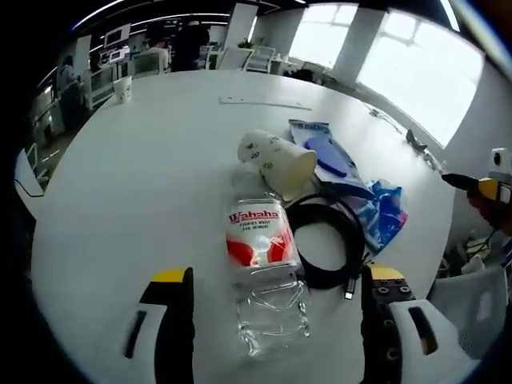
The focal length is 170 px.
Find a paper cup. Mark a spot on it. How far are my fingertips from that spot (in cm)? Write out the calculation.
Where the fingertips would meet: pixel (267, 262), depth ≈ 12.4 cm
Paper cup: pixel (286, 164), depth ≈ 17.4 cm
Forward = object depth - fingertip depth = 17.4 - 12.4 = 5.0 cm
Right of the fingertips ≈ 1.9 cm
Down from the fingertips ≈ -8.4 cm
Total distance = √(forward² + right² + down²) = √(5.0² + 1.9² + (-8.4)²) = 10.0 cm
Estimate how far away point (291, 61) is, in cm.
273.5
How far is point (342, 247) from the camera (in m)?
0.184
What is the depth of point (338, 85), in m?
2.022
